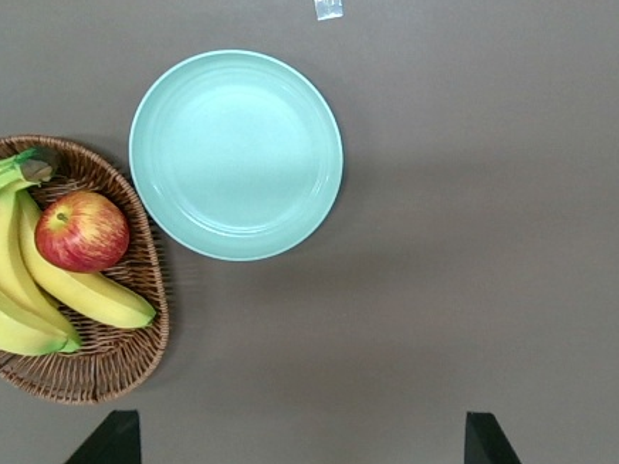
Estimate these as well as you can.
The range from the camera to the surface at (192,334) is 23.5 inches.
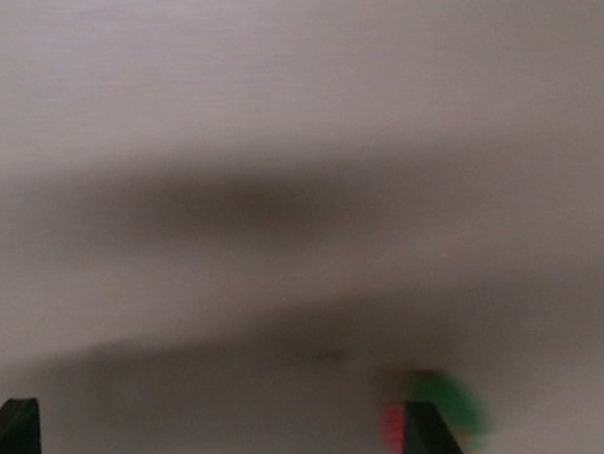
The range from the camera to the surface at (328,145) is 7.7 inches.
